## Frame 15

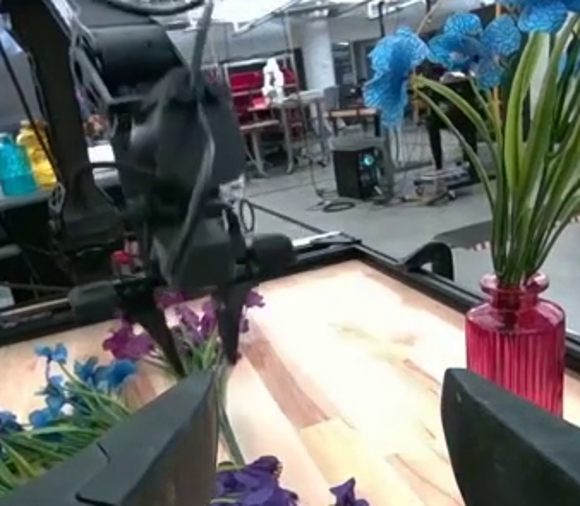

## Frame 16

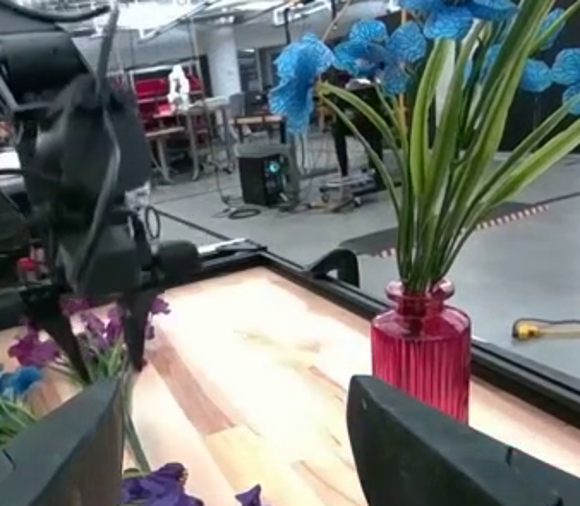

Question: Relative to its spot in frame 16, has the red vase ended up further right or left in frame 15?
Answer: right

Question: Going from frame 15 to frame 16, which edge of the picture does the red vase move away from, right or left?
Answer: right

